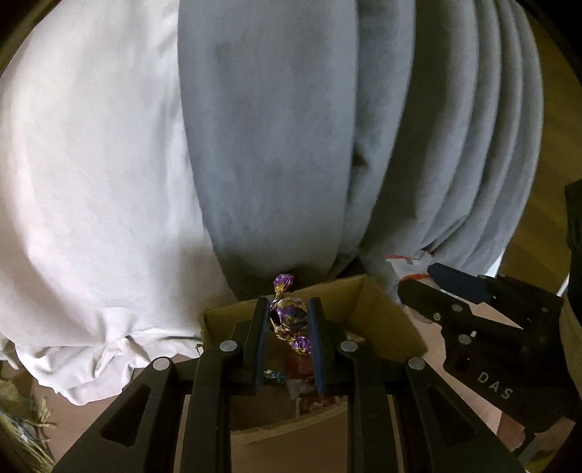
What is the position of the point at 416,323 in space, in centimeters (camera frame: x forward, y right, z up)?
(40.5, 27.5, -16.5)

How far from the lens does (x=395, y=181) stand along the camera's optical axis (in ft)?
0.850

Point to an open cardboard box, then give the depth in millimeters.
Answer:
(385, 312), 276 millimeters

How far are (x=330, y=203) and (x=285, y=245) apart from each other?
77 mm

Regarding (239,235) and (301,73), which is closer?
(301,73)

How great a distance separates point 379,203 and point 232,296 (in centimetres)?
24.9

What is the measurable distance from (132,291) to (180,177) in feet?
0.396

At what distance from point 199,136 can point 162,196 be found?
2.90 inches

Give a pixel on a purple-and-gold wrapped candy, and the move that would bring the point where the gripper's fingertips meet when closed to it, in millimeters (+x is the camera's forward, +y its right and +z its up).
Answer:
(288, 312), offset (-11, 1, -1)

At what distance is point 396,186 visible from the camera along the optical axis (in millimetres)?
262

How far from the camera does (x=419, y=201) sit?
23.4 centimetres

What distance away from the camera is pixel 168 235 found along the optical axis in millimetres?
182

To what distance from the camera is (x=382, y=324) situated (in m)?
0.283

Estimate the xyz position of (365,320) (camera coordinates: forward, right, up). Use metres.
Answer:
(0.320, 0.119, -0.114)

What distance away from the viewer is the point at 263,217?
0.248m

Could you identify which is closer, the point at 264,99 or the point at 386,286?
the point at 264,99

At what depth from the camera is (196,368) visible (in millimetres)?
64

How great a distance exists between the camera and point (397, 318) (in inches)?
9.93

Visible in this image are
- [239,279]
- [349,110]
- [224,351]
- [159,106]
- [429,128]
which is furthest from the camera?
[239,279]
